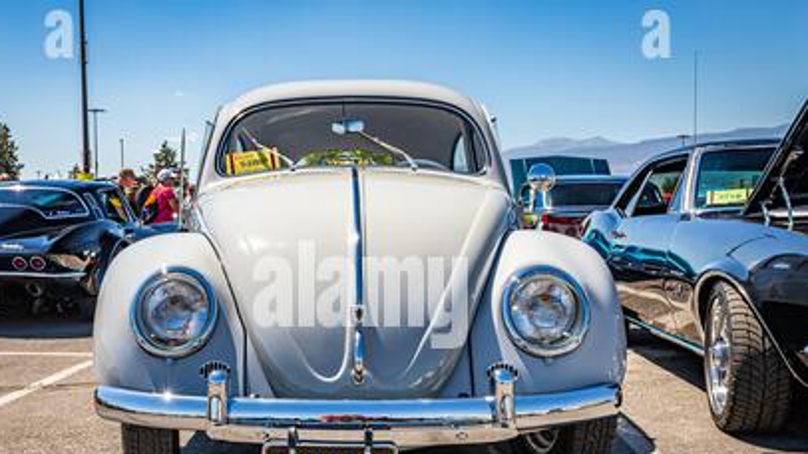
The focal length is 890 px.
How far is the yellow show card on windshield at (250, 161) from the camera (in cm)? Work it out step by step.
Endpoints: (225, 165), (281, 158)
Actual size ≈ 27.0 cm
Size in the image = √((281 − 225)² + (165 − 158)²) = 56 px
Depth = focal length × actual size / size in the image = 890 × 27.0 / 56 = 429.1 cm
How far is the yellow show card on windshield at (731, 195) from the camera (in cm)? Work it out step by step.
Endpoints: (705, 198), (749, 195)
Actual size ≈ 26.1 cm
Size in the image = √((749 − 705)² + (198 − 195)²) = 44 px
Depth = focal length × actual size / size in the image = 890 × 26.1 / 44 = 527.9 cm
